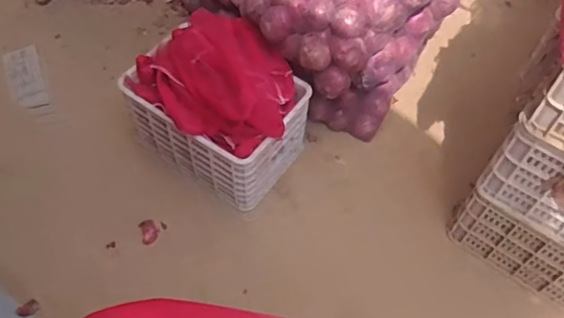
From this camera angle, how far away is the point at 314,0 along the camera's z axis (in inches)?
58.79

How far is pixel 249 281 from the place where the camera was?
5.115 ft

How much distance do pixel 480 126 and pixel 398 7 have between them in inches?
24.11

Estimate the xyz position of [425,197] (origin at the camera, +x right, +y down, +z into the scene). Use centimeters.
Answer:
(44.0, 12.3, 167.7)

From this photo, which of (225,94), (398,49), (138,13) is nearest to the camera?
(225,94)

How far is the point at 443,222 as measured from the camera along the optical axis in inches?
65.65

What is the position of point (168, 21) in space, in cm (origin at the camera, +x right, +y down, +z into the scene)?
(-45.4, -54.1, 206.5)

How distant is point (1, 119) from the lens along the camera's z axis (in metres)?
1.824

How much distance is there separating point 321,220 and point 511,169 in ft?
2.005

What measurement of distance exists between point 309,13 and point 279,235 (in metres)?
0.671

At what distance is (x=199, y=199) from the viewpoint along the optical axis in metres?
1.642

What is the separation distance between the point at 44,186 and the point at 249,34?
2.728 ft

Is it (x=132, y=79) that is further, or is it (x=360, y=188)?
(x=360, y=188)

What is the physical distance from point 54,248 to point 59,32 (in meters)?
0.920

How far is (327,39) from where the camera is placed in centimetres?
149.7

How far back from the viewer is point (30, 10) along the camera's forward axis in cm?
205.8

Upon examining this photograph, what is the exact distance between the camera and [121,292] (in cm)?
151.6

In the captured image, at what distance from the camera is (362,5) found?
58.24 inches

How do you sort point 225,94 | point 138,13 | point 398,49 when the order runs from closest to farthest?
point 225,94 < point 398,49 < point 138,13

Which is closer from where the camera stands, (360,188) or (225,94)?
(225,94)

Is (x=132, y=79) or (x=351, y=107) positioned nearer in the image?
(x=132, y=79)

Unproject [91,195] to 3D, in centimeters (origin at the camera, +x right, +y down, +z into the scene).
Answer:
(-61.7, 11.8, 164.2)

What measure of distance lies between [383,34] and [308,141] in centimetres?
45.0
